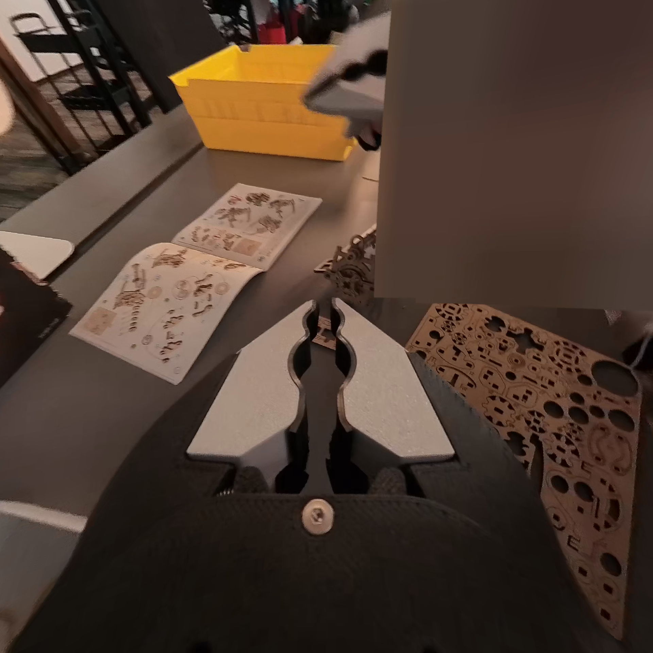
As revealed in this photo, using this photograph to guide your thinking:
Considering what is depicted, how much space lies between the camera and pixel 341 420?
0.239 ft

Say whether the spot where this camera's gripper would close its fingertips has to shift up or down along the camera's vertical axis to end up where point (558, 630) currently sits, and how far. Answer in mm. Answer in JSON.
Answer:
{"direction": "down", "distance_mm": 57}

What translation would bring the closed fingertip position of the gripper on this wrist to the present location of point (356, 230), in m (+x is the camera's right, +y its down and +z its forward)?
(0.038, -0.107, 0.192)

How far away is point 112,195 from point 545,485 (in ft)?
2.018

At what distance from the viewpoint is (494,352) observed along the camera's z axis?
0.234 metres

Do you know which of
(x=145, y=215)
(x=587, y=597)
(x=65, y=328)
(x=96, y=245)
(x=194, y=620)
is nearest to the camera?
(x=194, y=620)

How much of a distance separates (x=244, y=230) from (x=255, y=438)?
334 millimetres

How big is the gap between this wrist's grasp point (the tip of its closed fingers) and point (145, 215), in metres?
0.375

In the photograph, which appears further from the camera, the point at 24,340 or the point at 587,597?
the point at 24,340

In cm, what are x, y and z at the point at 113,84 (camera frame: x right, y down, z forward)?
(-141.2, -160.6, 181.6)

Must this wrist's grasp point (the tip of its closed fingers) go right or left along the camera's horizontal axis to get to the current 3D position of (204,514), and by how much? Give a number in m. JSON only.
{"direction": "left", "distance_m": 0.022}

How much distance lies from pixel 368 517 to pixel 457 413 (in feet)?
0.126

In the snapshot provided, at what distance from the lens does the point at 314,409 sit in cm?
21.6

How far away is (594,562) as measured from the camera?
0.512ft

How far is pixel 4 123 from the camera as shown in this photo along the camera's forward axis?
0.266m

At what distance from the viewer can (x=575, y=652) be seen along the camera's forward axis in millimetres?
37

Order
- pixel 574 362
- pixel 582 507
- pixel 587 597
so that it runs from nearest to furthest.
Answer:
pixel 587 597 → pixel 582 507 → pixel 574 362

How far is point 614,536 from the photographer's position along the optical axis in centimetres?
16.2

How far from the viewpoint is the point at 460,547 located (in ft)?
0.152

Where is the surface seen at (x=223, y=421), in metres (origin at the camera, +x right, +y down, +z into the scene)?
(-0.027, 0.025, 0.072)

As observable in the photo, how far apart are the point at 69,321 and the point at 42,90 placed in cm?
518.9

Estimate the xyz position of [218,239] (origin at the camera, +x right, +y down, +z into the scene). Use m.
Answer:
(-0.135, -0.109, 0.342)

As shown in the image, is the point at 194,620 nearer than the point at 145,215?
Yes

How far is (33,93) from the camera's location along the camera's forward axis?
1.885 m

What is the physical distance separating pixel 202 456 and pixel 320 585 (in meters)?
0.037

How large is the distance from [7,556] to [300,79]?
74.1 centimetres

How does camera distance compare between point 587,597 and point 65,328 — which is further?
point 65,328
